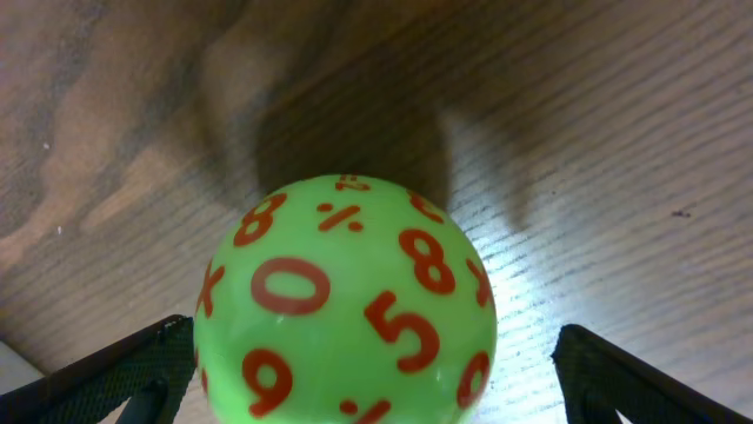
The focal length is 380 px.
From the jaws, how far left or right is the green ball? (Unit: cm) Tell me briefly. Something like 0.4 centimeters left.
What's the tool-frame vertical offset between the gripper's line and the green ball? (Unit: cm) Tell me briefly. Around 3.0 centimeters up, I think.
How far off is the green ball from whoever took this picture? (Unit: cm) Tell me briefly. 5.9 centimeters.
